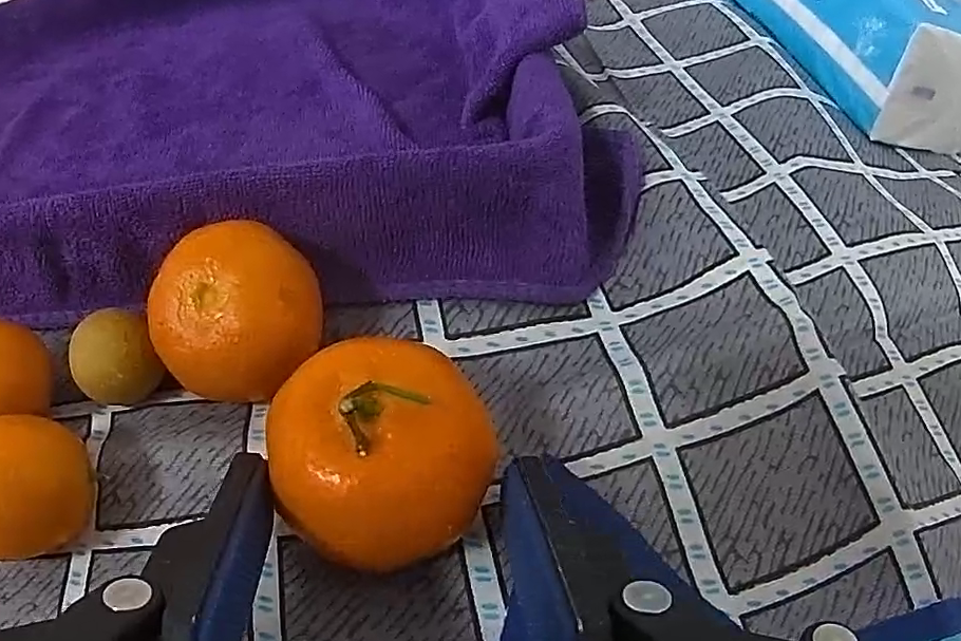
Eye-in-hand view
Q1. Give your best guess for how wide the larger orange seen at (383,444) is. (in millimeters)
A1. 40 millimeters

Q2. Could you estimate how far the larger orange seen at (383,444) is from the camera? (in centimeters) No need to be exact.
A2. I'd say 10 centimeters.

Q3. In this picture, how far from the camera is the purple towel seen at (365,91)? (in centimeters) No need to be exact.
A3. Maybe 21 centimeters.

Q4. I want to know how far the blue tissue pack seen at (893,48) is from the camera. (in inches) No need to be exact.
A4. 6 inches from the camera.

